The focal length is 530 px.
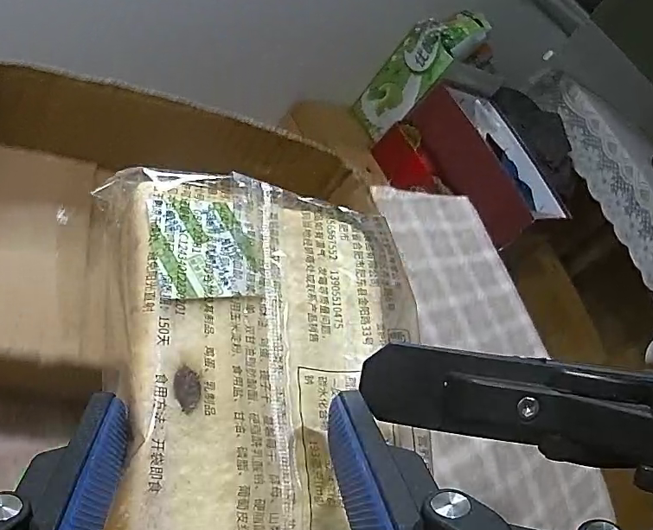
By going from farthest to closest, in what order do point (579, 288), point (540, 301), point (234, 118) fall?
point (579, 288) > point (540, 301) > point (234, 118)

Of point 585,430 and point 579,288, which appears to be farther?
point 579,288

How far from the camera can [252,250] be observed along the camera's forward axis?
0.135 metres

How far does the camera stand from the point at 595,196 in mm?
1185

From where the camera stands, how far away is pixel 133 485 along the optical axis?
4.08 inches

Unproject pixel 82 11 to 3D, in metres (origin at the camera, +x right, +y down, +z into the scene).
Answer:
(-0.313, -0.344, 0.599)

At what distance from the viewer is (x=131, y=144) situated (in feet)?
1.001

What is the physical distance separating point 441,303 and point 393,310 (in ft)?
0.980

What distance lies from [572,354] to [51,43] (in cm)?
113.0

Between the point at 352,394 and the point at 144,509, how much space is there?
53 millimetres

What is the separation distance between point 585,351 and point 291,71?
0.874 meters

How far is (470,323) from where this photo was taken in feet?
1.475

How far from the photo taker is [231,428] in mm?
116

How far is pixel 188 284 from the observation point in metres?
0.124

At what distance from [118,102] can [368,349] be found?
22.3 cm

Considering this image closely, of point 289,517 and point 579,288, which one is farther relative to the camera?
point 579,288

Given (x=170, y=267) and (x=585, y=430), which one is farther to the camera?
(x=170, y=267)

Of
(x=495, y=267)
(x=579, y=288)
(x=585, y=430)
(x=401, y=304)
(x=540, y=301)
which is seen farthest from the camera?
(x=579, y=288)

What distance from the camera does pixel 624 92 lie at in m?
1.353

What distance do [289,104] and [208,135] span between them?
0.686 meters

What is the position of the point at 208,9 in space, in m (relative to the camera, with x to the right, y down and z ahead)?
(-0.159, -0.374, 0.697)

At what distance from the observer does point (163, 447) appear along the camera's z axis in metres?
0.108

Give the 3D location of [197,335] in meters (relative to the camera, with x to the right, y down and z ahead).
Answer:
(-0.030, 0.016, 0.120)
